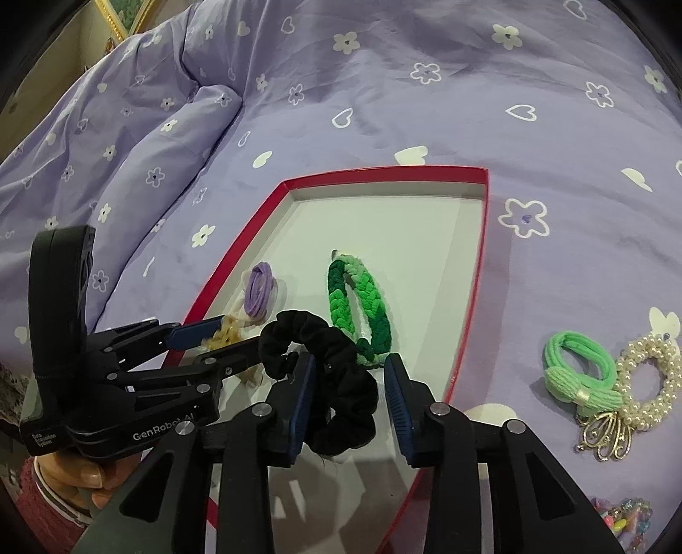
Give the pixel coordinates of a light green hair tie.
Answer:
(575, 371)

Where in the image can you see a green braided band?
(359, 302)

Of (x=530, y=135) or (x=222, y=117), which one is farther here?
(x=222, y=117)

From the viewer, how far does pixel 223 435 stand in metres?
0.069

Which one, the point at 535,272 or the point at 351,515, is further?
the point at 535,272

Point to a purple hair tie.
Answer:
(258, 289)

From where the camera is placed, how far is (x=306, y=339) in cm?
14.0

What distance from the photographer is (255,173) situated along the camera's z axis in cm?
34.9

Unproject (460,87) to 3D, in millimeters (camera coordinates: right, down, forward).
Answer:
(143, -258, 231)

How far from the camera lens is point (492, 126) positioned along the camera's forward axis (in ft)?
0.659

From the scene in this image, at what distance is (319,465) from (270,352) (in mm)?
73

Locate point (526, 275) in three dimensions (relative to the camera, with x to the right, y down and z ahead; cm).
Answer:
(11.2, -1.0, 13.6)

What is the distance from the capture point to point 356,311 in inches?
6.68

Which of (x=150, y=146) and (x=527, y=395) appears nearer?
(x=527, y=395)

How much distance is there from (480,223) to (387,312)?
96 mm

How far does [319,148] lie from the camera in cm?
31.2

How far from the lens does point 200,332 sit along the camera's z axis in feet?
0.579

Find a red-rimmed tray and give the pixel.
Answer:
(470, 298)

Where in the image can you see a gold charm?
(615, 438)

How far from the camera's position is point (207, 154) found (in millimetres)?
488

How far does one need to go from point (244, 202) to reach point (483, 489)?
1.228ft

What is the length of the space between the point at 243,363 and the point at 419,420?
0.370 feet

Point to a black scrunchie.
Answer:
(336, 383)
